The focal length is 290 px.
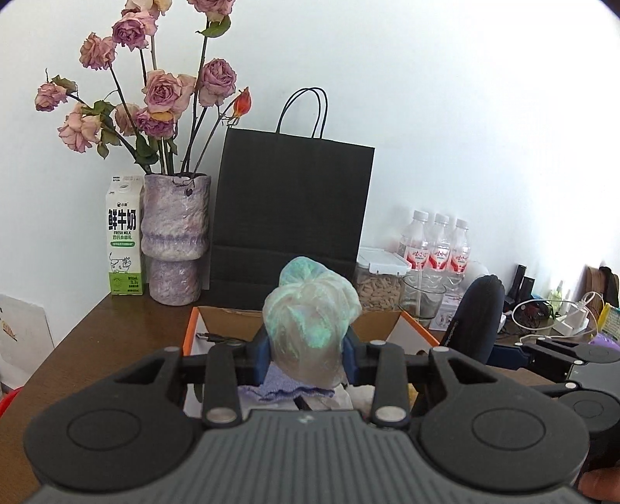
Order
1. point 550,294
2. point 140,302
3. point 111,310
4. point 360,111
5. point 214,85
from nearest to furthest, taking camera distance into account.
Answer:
1. point 214,85
2. point 111,310
3. point 140,302
4. point 360,111
5. point 550,294

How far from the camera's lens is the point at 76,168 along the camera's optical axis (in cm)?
49.7

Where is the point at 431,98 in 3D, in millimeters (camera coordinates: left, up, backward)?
(-284, 369, -545)

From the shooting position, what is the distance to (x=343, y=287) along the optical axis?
0.473ft

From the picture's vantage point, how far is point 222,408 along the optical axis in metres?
0.062

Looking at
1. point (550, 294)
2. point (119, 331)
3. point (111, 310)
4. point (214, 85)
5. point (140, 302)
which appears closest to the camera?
point (214, 85)

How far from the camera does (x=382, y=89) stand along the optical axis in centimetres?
53.2

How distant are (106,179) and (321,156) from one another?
0.480m

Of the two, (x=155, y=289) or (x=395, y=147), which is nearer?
(x=155, y=289)

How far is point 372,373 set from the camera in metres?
0.097

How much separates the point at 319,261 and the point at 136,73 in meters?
0.571

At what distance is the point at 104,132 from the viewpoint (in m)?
0.350

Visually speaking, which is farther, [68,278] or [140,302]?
[68,278]

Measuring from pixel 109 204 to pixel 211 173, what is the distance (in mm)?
215

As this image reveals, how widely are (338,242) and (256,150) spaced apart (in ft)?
0.694

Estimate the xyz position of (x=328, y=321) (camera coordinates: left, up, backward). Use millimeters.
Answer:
(-9, -27, -126)

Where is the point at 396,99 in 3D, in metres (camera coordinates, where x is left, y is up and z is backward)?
(-0.194, 0.348, -0.541)

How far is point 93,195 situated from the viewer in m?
0.524

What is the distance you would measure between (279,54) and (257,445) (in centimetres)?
63.6

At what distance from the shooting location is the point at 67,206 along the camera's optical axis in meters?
0.520

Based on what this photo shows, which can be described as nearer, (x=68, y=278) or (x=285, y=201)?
(x=285, y=201)

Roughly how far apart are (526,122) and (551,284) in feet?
1.876

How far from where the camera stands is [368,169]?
0.464 m
